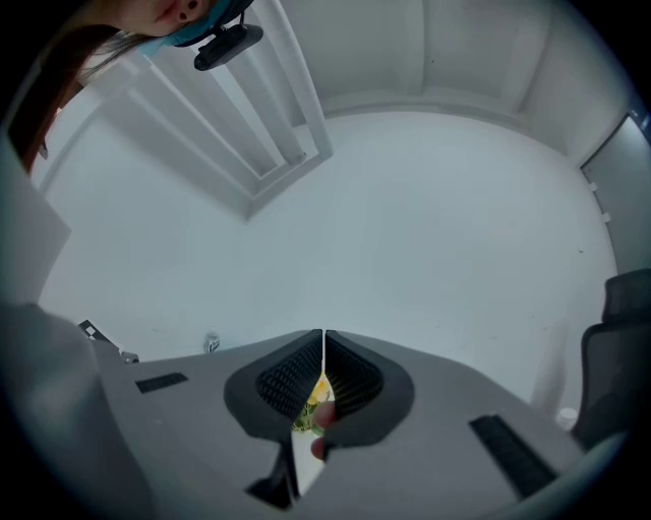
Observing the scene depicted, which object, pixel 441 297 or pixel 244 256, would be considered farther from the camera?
pixel 244 256

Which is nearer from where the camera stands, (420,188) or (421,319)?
(421,319)

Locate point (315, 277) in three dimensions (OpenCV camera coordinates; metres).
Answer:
(-0.050, 0.091, 0.669)

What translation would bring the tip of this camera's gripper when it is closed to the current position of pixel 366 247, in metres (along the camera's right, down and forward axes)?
(0.176, -0.095, 0.539)

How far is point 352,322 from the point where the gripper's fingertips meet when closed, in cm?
52.7

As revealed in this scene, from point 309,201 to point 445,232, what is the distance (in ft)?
2.199

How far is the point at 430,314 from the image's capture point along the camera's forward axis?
50.6cm

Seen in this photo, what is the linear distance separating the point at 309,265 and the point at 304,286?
99mm

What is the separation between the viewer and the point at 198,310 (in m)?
0.576

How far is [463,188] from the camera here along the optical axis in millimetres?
585

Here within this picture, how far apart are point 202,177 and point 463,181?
131.9cm

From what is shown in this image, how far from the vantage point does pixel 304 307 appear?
2.120ft

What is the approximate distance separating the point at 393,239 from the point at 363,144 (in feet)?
2.142

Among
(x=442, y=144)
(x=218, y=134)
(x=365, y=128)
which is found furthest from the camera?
(x=365, y=128)

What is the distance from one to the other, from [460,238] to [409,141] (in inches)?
25.90

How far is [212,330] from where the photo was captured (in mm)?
621

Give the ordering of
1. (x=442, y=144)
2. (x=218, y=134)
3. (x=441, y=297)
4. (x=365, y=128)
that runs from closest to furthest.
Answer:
(x=441, y=297) < (x=218, y=134) < (x=442, y=144) < (x=365, y=128)

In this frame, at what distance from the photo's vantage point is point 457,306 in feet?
1.580

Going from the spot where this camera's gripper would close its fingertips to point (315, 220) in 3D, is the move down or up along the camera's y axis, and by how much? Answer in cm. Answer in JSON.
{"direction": "up", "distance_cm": 23.3}

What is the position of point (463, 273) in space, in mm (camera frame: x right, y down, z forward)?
(553, 68, 504)

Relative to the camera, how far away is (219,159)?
2.185 ft

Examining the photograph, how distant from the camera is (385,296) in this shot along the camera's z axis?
0.573m

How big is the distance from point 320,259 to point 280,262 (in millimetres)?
210

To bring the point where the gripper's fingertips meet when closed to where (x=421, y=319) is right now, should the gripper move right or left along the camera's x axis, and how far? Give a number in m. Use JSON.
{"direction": "right", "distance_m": 0.368}

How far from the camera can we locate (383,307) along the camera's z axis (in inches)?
22.15

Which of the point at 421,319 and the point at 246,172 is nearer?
the point at 421,319

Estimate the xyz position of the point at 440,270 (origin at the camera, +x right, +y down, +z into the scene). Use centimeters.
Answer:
(45.6, 5.5, 53.5)
